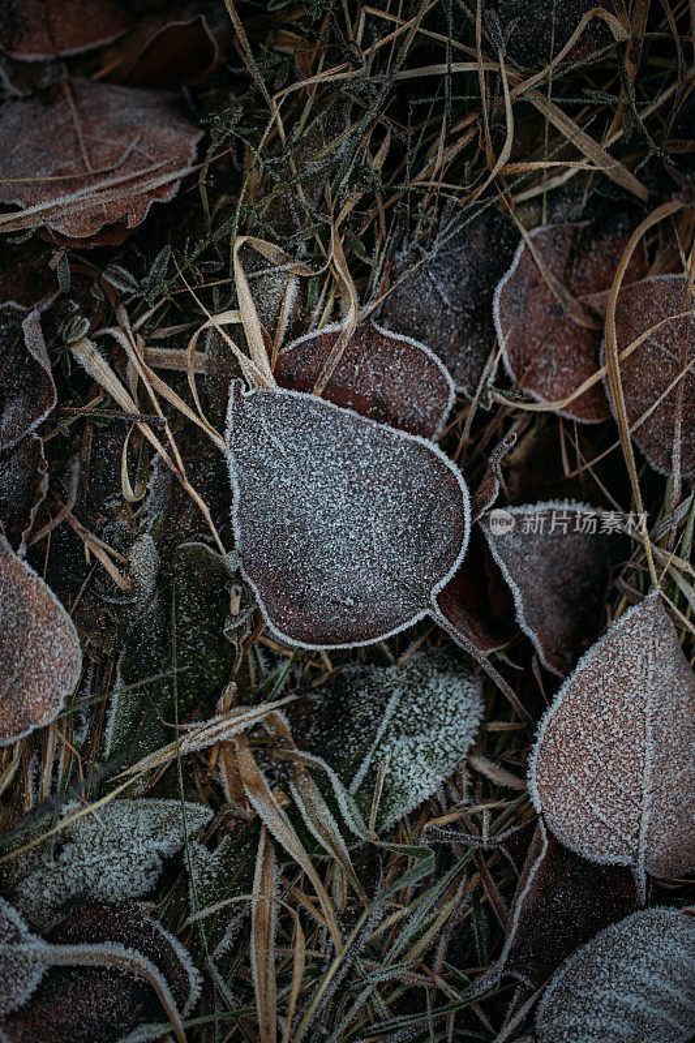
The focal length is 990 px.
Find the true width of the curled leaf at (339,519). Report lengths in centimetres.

4.9

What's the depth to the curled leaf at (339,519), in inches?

8.3

